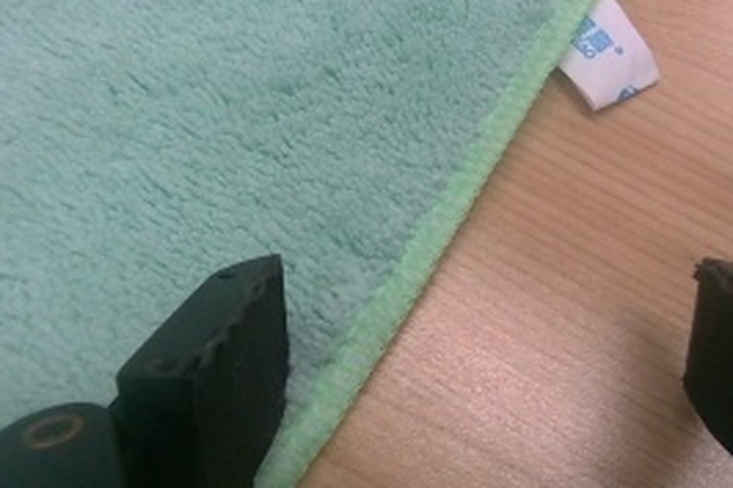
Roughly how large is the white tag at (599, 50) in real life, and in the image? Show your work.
True span ~ 2.0 cm
Opposite edges: (581, 25), (632, 94)
Span in the image = sqrt((632 - 581)**2 + (94 - 25)**2) = 86 px
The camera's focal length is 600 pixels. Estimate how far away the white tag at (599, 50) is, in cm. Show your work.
Distance = focal length * true span / span in the image = 600 * 2.0 / 86 = 14.0 cm
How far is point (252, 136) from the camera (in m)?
0.108
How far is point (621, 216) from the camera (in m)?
0.120
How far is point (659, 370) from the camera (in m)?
0.108
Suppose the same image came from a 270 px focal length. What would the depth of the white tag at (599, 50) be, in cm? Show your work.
Distance = focal length * true span / span in the image = 270 * 2.0 / 86 = 6.3 cm
